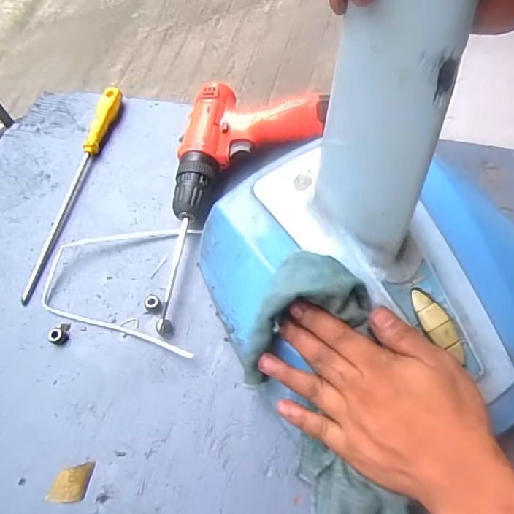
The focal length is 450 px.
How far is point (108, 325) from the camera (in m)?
0.464
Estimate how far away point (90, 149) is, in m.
0.515
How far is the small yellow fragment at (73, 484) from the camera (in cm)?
38.8
